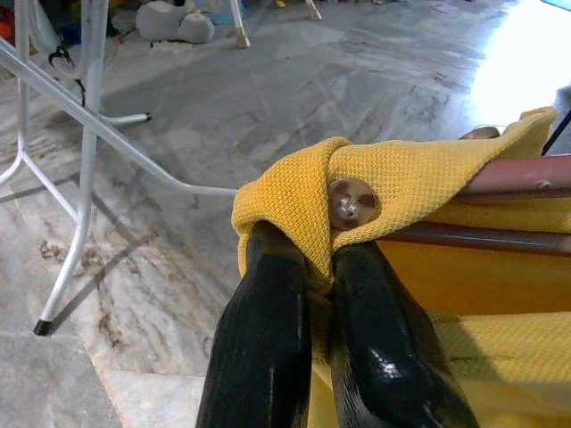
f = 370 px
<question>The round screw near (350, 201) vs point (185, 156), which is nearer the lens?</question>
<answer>The round screw near (350, 201), it seems.</answer>
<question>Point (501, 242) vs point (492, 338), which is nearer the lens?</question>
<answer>Point (492, 338), it seems.</answer>
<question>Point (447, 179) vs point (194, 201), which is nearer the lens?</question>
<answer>Point (447, 179), it seems.</answer>
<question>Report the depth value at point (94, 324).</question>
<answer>Its depth is about 31.4 inches.</answer>
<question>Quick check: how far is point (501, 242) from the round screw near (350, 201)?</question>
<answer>Just about 1.9 inches.</answer>
